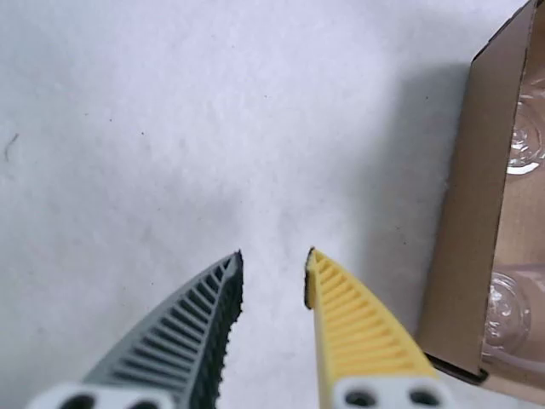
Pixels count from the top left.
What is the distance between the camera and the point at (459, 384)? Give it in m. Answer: 0.164 metres.
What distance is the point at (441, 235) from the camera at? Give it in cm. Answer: 17.3 centimetres.
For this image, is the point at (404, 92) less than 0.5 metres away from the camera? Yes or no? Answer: Yes.
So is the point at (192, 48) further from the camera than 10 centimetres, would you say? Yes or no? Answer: Yes.
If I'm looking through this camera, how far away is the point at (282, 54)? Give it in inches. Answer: 7.6 inches.
